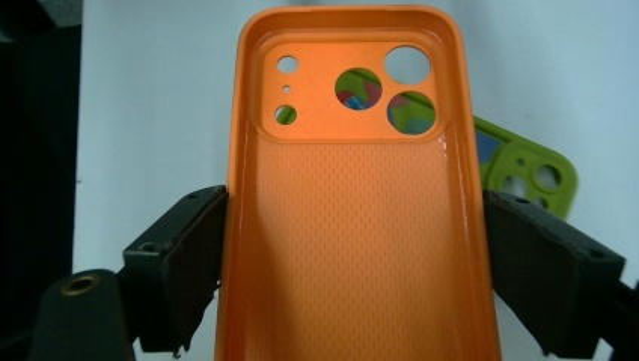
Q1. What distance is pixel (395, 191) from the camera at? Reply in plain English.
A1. The distance between the lens and pixel (395, 191) is 92 mm.

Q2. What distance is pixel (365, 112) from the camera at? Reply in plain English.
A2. The distance between the lens and pixel (365, 112) is 99 mm.

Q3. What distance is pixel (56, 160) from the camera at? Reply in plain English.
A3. The distance between the lens and pixel (56, 160) is 252 mm.

